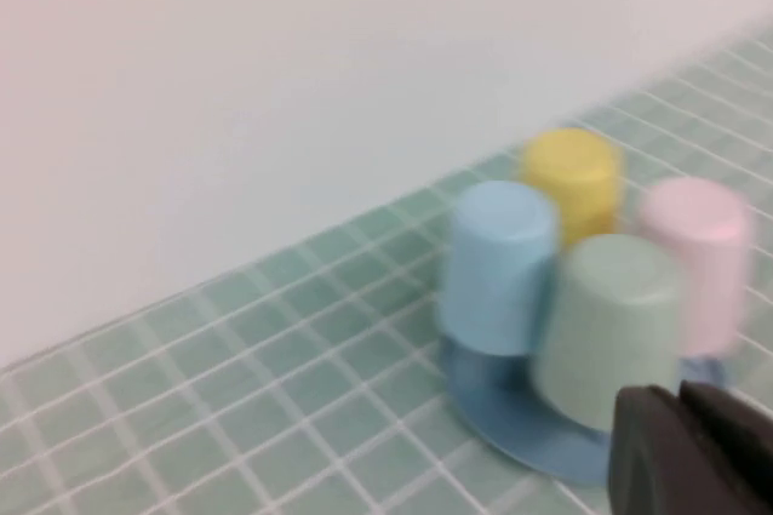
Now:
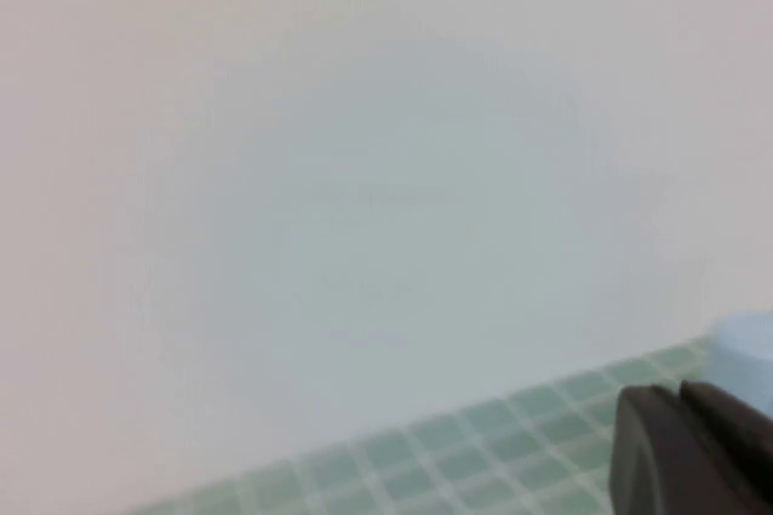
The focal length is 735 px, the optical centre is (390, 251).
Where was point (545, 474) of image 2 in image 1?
[298, 349]
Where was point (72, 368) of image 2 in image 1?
out of view
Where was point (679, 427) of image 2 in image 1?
on the gripper
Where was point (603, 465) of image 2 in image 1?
[356, 331]
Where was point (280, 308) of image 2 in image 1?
out of view
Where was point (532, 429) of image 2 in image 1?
[284, 300]
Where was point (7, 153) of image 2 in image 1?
out of view
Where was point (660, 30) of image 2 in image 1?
out of view
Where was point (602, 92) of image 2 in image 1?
out of view
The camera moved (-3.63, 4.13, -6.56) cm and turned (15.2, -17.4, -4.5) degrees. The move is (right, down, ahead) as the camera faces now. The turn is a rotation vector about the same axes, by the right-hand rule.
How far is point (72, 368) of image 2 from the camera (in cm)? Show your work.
In image 1: out of view, so can't triangulate
Depth by eye ≈ 50.5 cm
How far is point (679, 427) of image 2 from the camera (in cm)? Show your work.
In image 1: it moves with the camera, so can't triangulate
Depth by eye ≈ 9.5 cm
